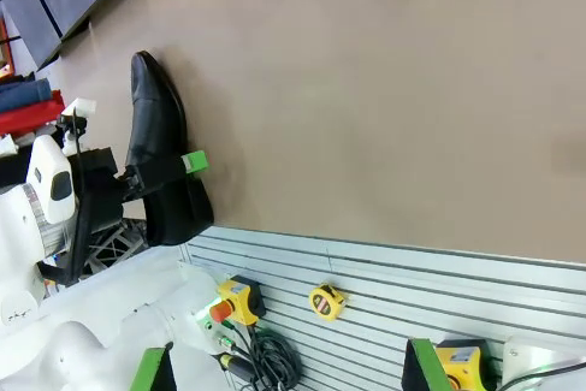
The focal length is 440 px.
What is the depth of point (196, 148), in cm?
58.5
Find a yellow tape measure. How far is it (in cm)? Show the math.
Location: (325, 298)
Edges: (312, 292), (340, 311)
Size in pixels = √((340 − 312)² + (311 − 292)²) = 34 px
True size ≈ 5.7 cm
Distance from the camera = focal length × true size ÷ size in pixels = 440 × 5.7 ÷ 34 = 73.8 cm
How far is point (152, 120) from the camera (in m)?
0.55
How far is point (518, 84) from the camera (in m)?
0.26
